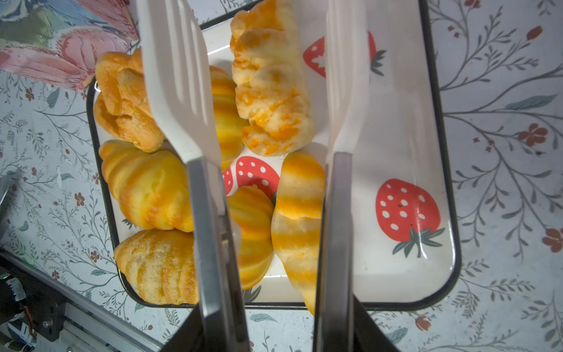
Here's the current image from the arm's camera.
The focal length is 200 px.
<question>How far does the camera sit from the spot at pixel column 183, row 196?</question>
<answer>19.1 cm</answer>
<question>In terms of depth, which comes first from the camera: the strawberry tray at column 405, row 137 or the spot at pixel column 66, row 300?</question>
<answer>The strawberry tray at column 405, row 137</answer>
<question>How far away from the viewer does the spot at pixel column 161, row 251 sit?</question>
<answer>19.1 cm</answer>
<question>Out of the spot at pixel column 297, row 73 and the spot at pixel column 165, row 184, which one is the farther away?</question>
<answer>The spot at pixel column 165, row 184</answer>
